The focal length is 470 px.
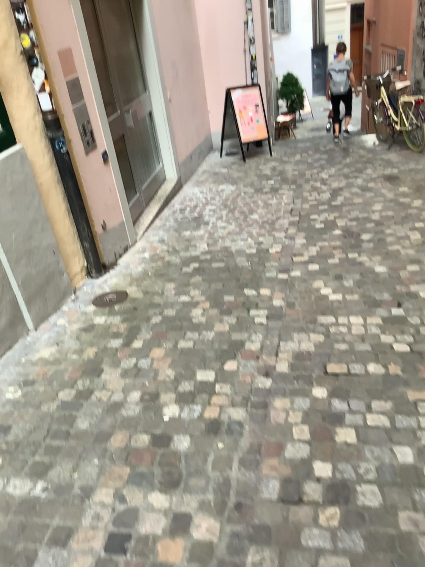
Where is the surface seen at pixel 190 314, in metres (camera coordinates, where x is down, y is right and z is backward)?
(0.24, -0.14, -3.00)

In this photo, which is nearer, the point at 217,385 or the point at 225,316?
the point at 217,385

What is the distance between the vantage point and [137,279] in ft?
11.9

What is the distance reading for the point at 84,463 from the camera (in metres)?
1.89

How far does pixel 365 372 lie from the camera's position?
232cm

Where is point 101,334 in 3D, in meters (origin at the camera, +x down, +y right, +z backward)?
(0.35, -0.67, -2.86)

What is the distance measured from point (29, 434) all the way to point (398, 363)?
5.86ft

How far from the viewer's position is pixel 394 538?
152 cm

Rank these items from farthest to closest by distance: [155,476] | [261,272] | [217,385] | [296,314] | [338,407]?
1. [261,272]
2. [296,314]
3. [217,385]
4. [338,407]
5. [155,476]

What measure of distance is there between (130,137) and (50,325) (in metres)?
2.44

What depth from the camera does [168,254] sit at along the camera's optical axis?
4.06 meters

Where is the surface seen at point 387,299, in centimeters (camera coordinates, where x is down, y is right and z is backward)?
(14, 110, -294)

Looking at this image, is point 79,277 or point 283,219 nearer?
point 79,277

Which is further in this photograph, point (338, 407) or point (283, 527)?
point (338, 407)

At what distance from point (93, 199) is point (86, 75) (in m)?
0.96

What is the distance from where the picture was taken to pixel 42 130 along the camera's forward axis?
3.20 metres

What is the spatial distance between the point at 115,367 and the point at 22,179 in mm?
1367

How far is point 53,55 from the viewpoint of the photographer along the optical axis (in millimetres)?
3322

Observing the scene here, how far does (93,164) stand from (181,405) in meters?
2.40

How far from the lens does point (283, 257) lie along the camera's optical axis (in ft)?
12.3

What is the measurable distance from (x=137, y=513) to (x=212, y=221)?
3470 millimetres

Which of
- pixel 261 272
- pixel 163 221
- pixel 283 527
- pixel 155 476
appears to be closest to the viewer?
pixel 283 527

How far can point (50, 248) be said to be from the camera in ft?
10.7
